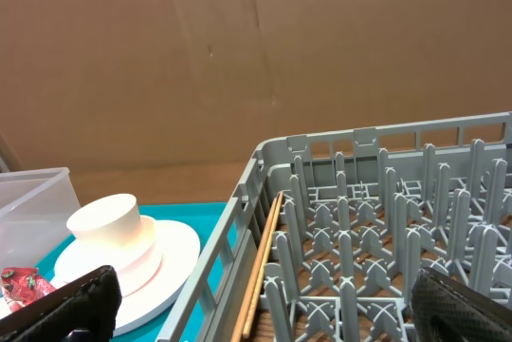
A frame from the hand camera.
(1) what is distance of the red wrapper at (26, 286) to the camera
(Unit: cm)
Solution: around 33.5 centimeters
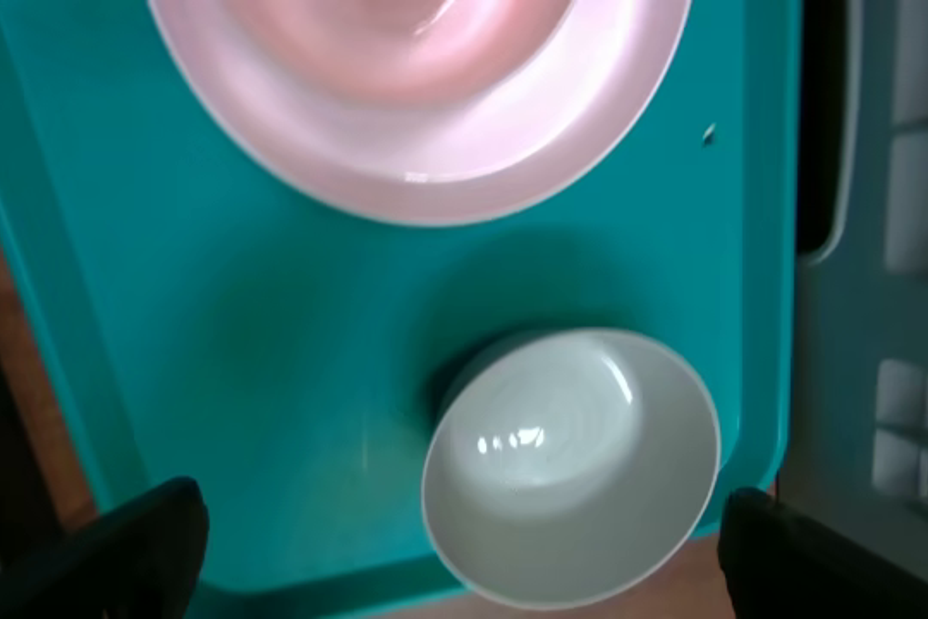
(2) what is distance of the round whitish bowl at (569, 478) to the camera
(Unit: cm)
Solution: around 26.6 centimeters
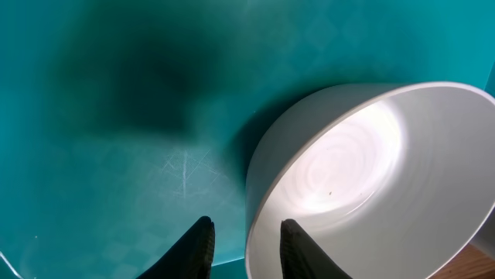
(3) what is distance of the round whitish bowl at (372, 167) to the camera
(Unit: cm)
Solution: around 14.8 centimeters
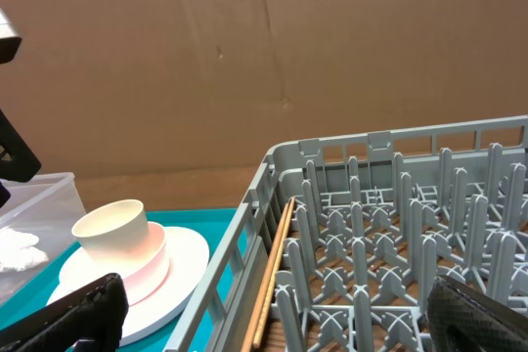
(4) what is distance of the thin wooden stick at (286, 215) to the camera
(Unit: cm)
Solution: around 42.7 centimeters
